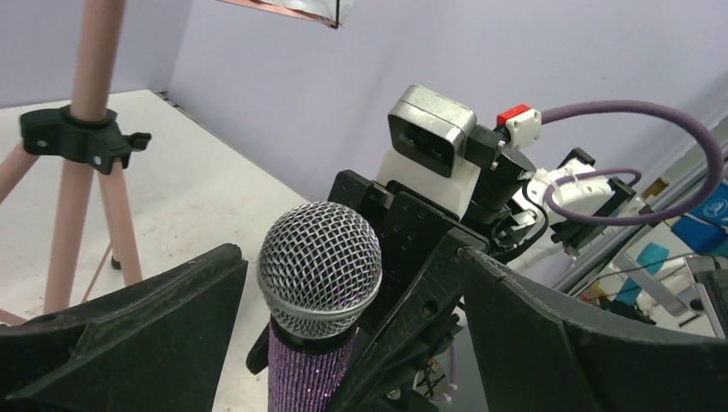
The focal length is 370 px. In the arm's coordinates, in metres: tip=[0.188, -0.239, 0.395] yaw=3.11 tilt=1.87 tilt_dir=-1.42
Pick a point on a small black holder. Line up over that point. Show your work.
Small black holder: pixel (92, 143)
Going straight down, the gripper lands at: (349, 252)
Offset right in the image ≈ -0.154 m
Offset up in the image ≈ 0.110 m
Image right, in the arm's axes = (cos(yaw), sin(yaw)) = (cos(3.11), sin(3.11)) = (-1.000, 0.032)
Image up, in the arm's axes = (-sin(yaw), cos(yaw)) = (-0.032, -1.000)
Move = offset right × image right + offset up × image up = -0.154 × (-1.000, 0.032) + 0.110 × (-0.032, -1.000) = (0.150, -0.115) m
Goal = tip + move = (0.188, -0.239) + (0.150, -0.115) = (0.338, -0.354) m
Length of the move = √(0.150² + (-0.115)²) = 0.189 m
Lined up already (within 0.02 m)? 0.189 ≥ 0.02, so no
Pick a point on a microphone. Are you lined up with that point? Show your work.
Microphone: pixel (319, 257)
Going straight down, the gripper lands at: (349, 252)
Offset right in the image ≈ -0.013 m
Offset up in the image ≈ -0.014 m
Image right, in the arm's axes = (cos(yaw), sin(yaw)) = (cos(3.11), sin(3.11)) = (-1.000, 0.032)
Image up, in the arm's axes = (-sin(yaw), cos(yaw)) = (-0.032, -1.000)
Move = offset right × image right + offset up × image up = -0.013 × (-1.000, 0.032) + (-0.014) × (-0.032, -1.000) = (0.013, 0.014) m
Goal = tip + move = (0.188, -0.239) + (0.013, 0.014) = (0.201, -0.225) m
Length of the move = √(0.013² + 0.014²) = 0.019 m
Lined up (within 0.02 m)? 0.019 < 0.02, so yes
